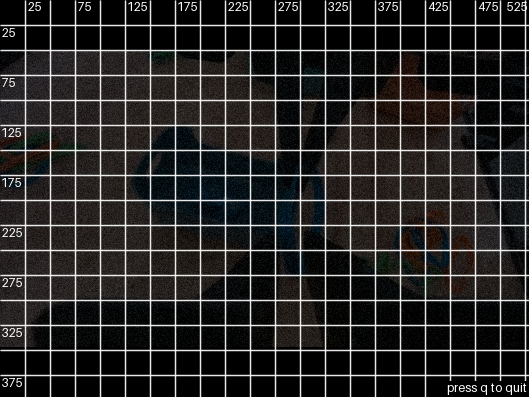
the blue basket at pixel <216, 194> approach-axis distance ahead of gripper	194 mm.
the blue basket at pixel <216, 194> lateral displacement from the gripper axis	69 mm to the left.
